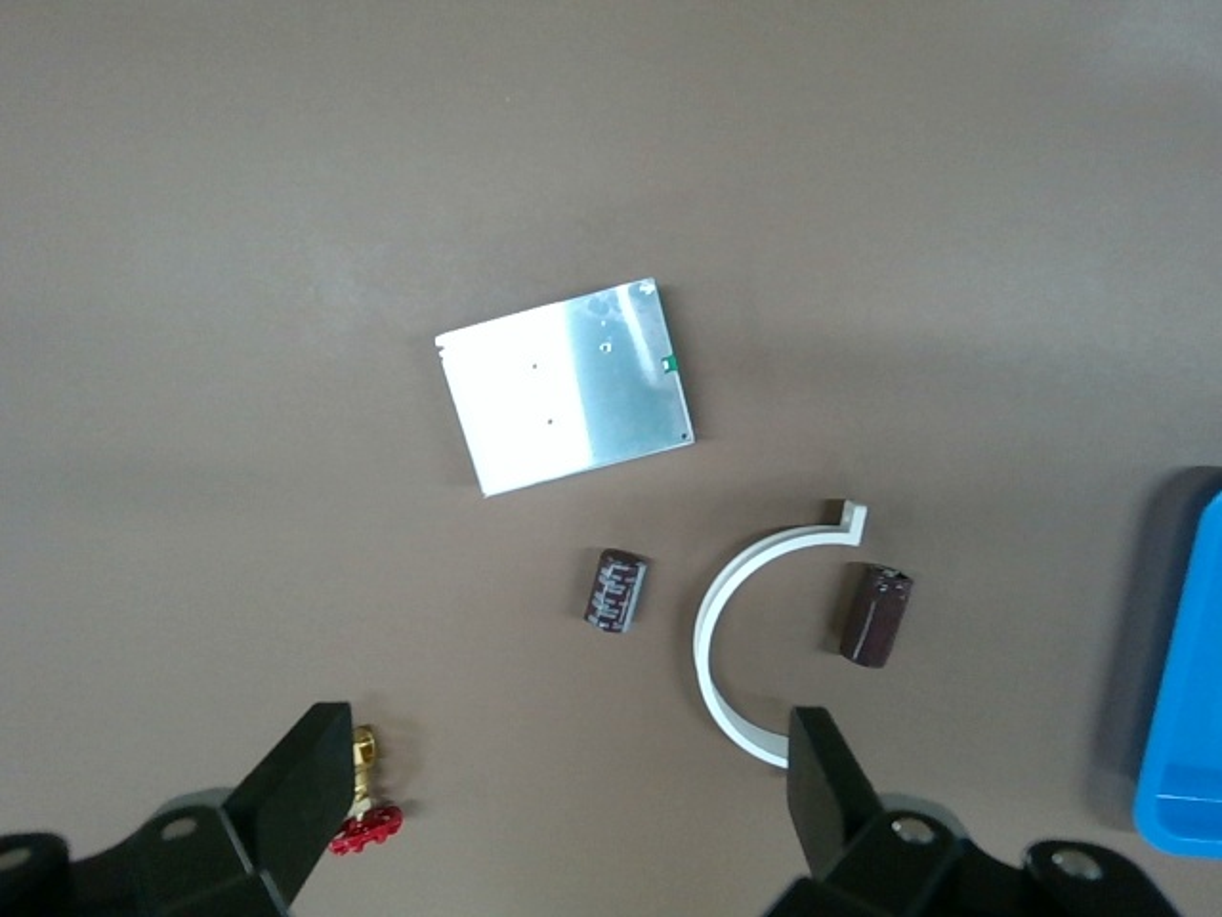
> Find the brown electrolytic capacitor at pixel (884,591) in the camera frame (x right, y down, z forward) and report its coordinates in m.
[0.168, 0.078, 0.464]
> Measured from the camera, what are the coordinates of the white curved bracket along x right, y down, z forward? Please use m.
[0.095, 0.184, 0.490]
